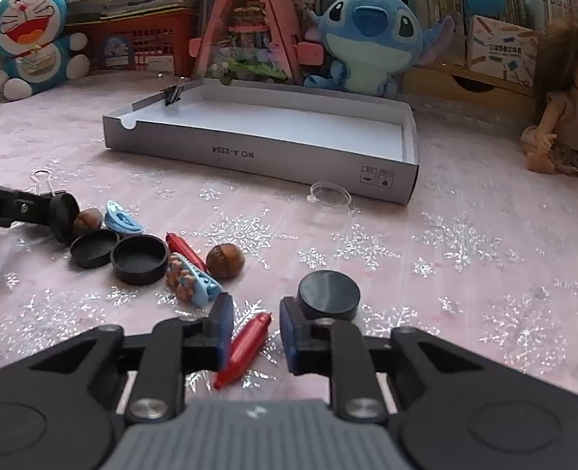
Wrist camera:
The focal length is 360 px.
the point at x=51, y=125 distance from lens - 402 mm
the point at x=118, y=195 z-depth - 271 mm
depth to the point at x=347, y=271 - 220 mm
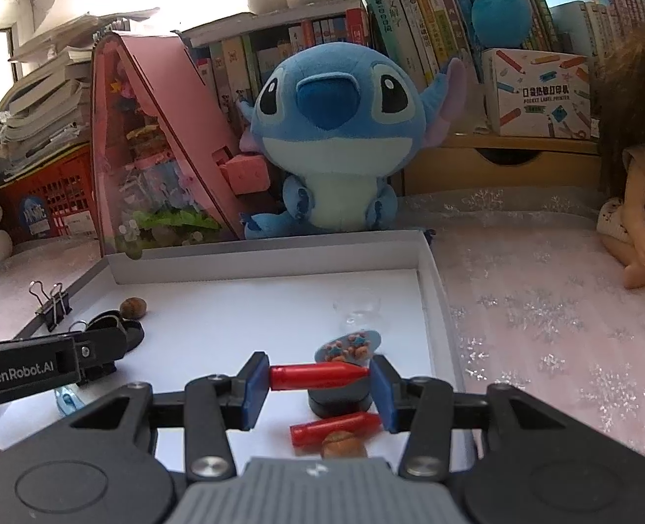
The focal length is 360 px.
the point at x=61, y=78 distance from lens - 341 mm
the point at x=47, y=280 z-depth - 360 mm
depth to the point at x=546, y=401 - 156 mm
